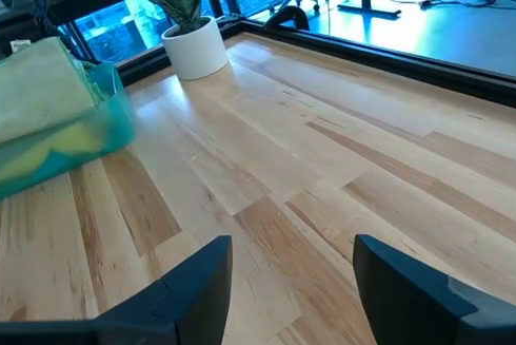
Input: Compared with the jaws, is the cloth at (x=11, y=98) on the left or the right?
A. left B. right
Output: A. left
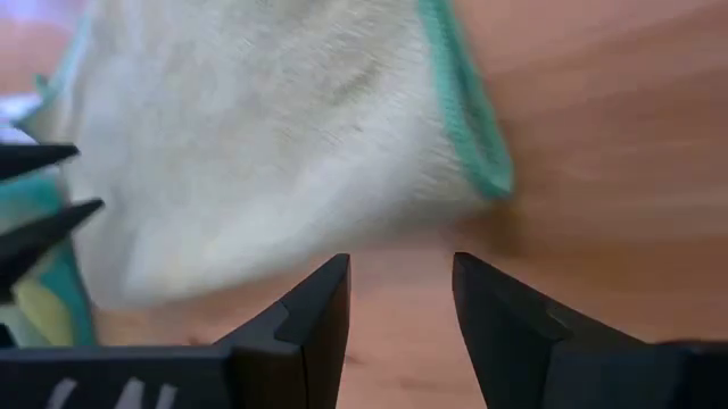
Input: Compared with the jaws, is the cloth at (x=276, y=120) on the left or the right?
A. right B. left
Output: B. left
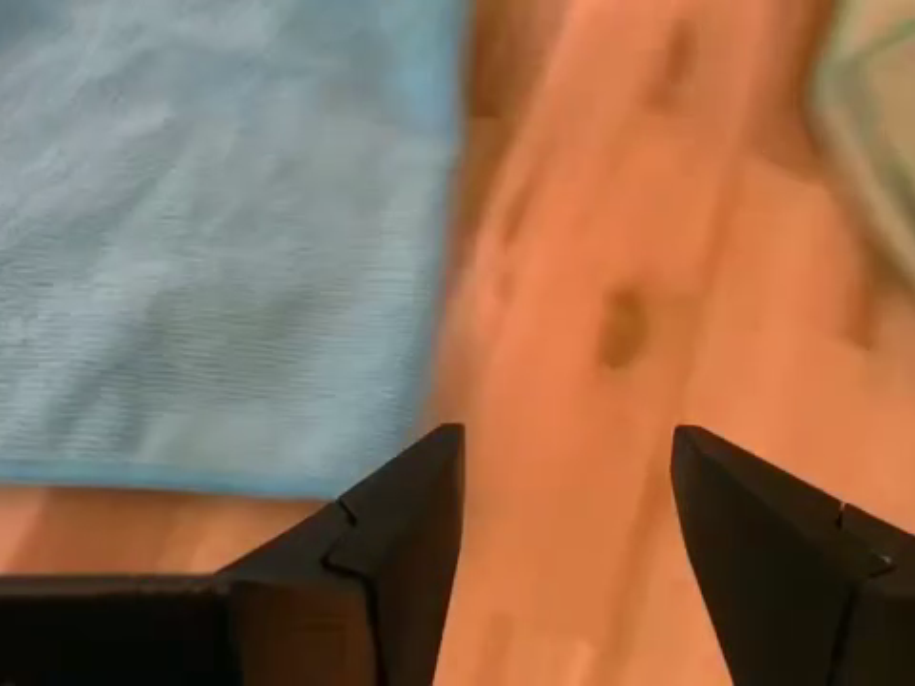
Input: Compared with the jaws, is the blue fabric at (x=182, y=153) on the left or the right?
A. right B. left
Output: B. left
